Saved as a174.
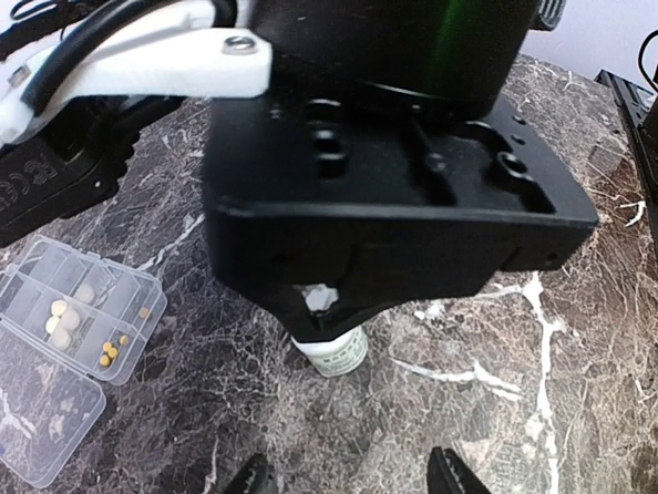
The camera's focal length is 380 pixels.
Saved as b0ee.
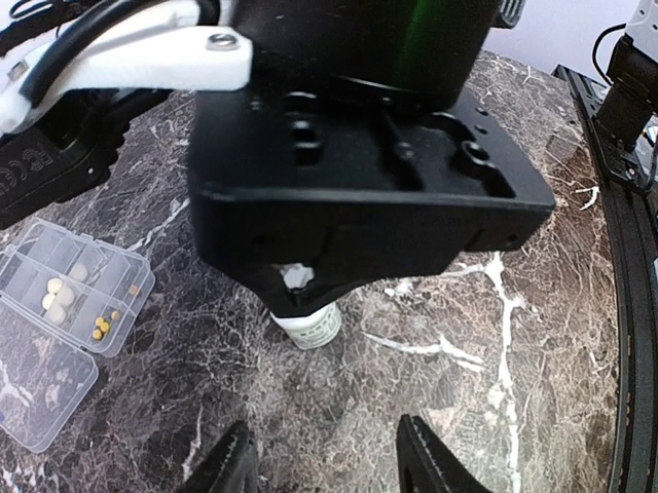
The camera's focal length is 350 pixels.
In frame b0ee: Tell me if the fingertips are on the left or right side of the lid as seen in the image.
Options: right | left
right
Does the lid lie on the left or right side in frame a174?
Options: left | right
left
